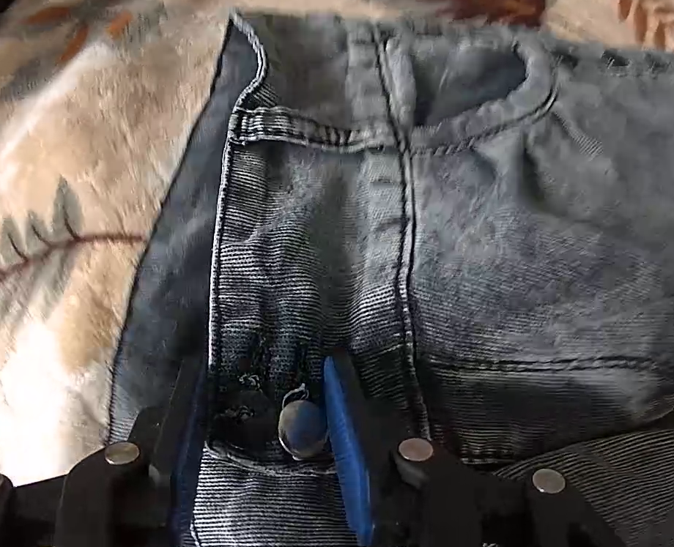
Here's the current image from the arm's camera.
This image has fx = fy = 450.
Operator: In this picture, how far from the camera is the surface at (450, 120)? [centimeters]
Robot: 17.4
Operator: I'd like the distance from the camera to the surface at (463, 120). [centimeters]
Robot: 17.4
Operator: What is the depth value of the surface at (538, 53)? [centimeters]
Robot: 20.7
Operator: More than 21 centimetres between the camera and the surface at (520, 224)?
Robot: no
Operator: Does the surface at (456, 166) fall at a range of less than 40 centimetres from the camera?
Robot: yes
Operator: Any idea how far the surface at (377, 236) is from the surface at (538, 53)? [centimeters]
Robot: 15.8
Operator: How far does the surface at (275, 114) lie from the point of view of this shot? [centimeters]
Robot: 16.0
